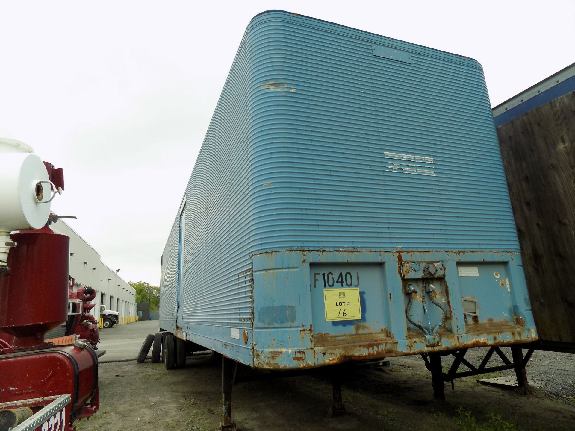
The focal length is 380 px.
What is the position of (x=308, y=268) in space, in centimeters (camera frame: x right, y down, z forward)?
(15, 39, 280)

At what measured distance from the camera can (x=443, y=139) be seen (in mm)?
3729

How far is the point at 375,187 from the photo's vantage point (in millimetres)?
3254

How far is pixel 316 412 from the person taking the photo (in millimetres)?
4957

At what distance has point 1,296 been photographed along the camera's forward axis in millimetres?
2348

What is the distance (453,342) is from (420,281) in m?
0.56

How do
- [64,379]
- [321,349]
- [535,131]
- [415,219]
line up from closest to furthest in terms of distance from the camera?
[64,379] < [321,349] < [415,219] < [535,131]

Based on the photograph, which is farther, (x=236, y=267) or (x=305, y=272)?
(x=236, y=267)

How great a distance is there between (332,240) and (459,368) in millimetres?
5755

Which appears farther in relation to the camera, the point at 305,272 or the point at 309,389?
the point at 309,389

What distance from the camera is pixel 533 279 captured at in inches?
160

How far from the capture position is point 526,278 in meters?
4.12

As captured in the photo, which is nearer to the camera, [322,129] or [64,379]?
[64,379]

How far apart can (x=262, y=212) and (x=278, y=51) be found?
1.41 meters

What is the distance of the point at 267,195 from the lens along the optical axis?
9.53 ft

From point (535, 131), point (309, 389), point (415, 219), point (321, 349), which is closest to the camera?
point (321, 349)

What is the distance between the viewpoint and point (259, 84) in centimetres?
316

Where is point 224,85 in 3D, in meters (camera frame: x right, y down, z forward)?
(-0.74, -1.52, 4.42)

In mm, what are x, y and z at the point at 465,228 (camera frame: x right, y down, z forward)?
(1653, 124, 3496)

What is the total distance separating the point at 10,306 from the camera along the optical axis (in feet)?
7.70

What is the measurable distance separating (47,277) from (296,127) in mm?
2082

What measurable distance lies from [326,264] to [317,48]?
193 centimetres

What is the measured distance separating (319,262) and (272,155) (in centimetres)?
92
